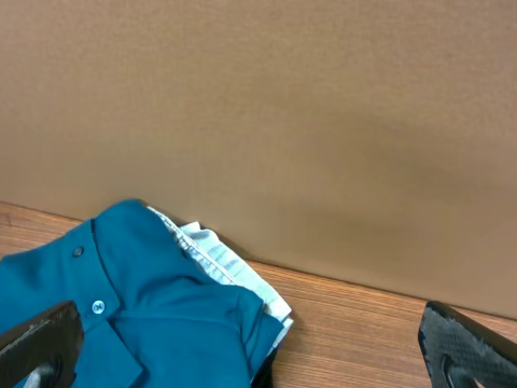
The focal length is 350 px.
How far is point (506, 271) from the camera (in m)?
0.369
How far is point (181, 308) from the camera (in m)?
0.327
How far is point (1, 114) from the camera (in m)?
0.324
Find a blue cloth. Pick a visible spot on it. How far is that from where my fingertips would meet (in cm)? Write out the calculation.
Where the fingertips would meet: pixel (250, 318), depth ≈ 9.5 cm
Blue cloth: pixel (182, 332), depth ≈ 31.7 cm
Forward = object depth − fingertip depth = 31.7 − 9.5 = 22.2 cm
Right of the fingertips ≈ -6.4 cm
Down from the fingertips ≈ 9.1 cm
Distance = √(forward² + right² + down²) = √(22.2² + (-6.4)² + 9.1²) = 24.8 cm
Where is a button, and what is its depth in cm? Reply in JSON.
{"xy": [98, 305], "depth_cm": 31.6}
